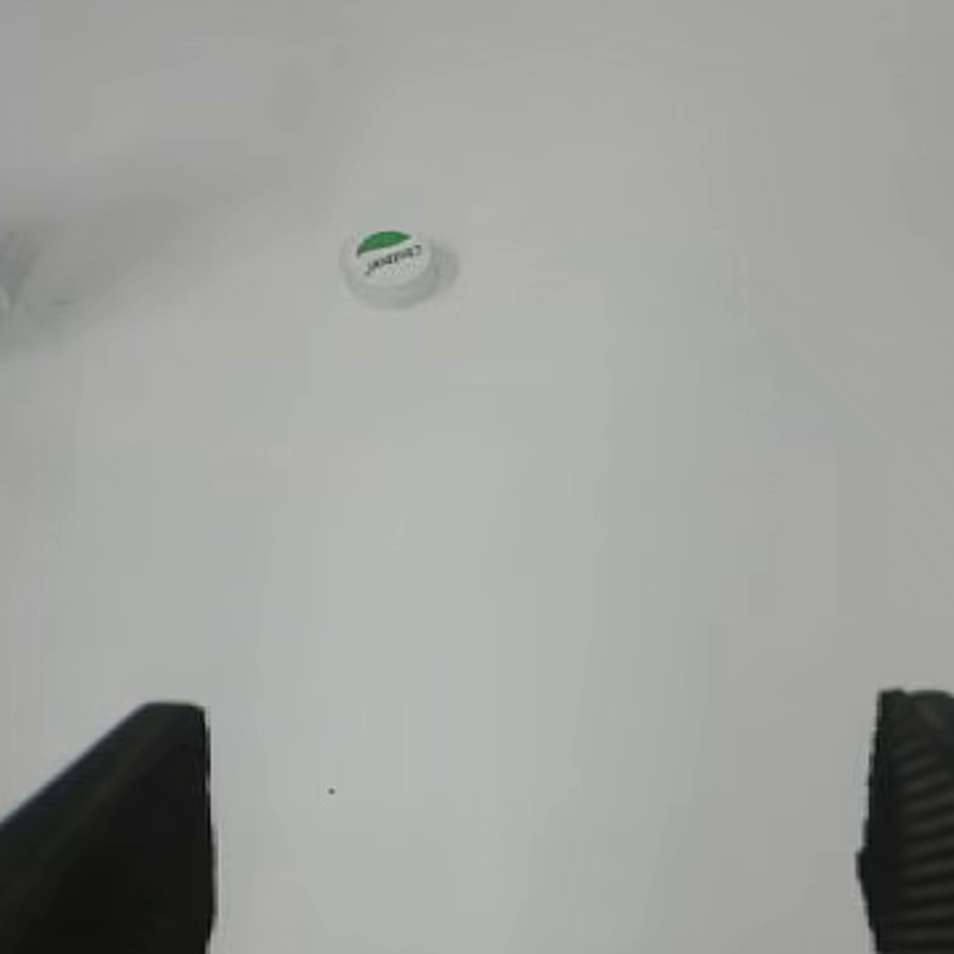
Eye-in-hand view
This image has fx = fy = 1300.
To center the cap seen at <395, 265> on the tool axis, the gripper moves 4.8 centimetres left and 3.9 centimetres down.
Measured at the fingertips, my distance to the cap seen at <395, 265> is 38.3 centimetres.
